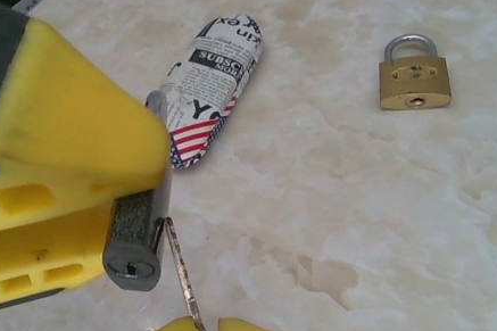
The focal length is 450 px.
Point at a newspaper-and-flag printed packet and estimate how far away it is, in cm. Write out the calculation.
Position in the image: (213, 85)
Opposite edges: (171, 67), (234, 106)
Apparent size = √((234 − 171)² + (106 − 67)²) = 74 px
Actual size ≈ 6.4 cm
Depth = focal length × actual size / apparent size = 450 × 6.4 / 74 = 38.9 cm
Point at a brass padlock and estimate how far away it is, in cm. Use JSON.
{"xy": [414, 80], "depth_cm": 32.9}
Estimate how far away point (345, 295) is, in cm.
27.4
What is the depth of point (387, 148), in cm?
32.3
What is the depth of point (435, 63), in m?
0.33
